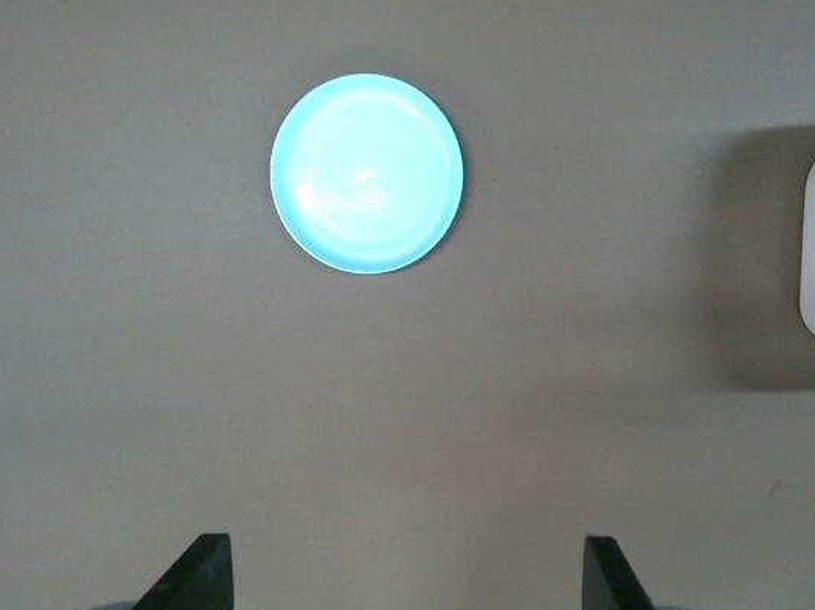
[INFO] breadth of the blue plate at (366, 172) (cm): 18
[INFO] the blue plate at (366, 172) camera distance (cm): 57
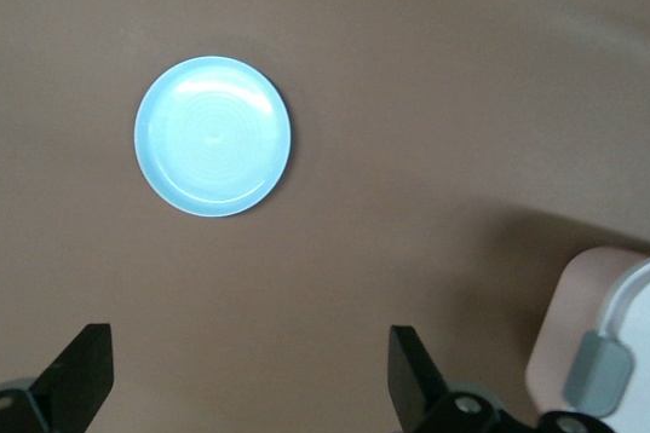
[INFO] the blue plate at (212, 136) camera distance (cm): 55
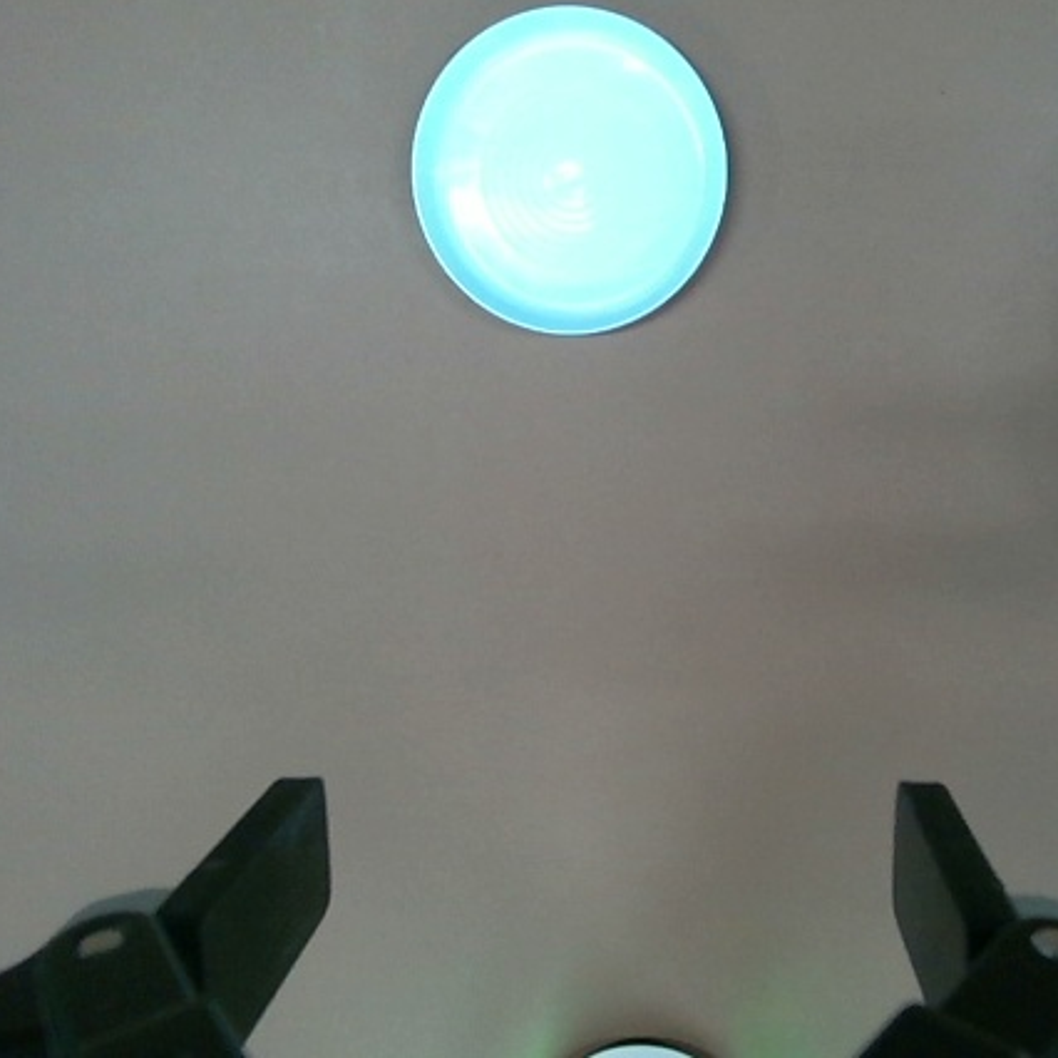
[INFO] the blue plate at (572, 162) camera distance (cm): 57
